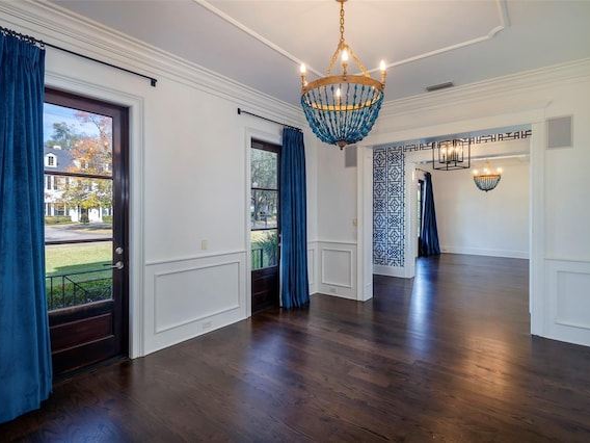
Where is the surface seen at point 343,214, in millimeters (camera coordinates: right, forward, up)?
(817, 5349, 116)

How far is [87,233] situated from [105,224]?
17 cm

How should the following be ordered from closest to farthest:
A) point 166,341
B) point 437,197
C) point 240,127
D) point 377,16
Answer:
point 377,16 → point 166,341 → point 240,127 → point 437,197

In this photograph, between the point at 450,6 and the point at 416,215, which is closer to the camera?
the point at 450,6

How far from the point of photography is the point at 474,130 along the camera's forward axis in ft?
13.1

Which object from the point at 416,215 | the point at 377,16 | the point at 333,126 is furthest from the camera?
the point at 416,215

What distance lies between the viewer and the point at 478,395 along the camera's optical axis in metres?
2.46

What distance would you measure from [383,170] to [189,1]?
549 cm

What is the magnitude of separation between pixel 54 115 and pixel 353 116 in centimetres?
252

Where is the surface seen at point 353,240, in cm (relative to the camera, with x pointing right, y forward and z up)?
(97, 524, -31)

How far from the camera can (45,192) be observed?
273 cm

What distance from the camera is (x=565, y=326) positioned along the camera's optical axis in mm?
3504

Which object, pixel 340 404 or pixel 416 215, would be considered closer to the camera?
pixel 340 404

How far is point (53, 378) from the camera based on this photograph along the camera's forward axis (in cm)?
277

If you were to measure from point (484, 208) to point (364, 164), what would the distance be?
7007mm

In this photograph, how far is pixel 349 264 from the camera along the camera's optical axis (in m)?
5.31

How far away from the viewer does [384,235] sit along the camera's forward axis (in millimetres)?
7273

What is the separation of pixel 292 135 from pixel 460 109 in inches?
91.9

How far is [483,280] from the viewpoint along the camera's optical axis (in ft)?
21.3

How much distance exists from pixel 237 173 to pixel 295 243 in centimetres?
141

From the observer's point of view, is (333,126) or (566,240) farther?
(566,240)

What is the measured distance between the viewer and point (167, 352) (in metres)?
3.34

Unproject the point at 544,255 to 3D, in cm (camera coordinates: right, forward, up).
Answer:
(289, 361, -39)
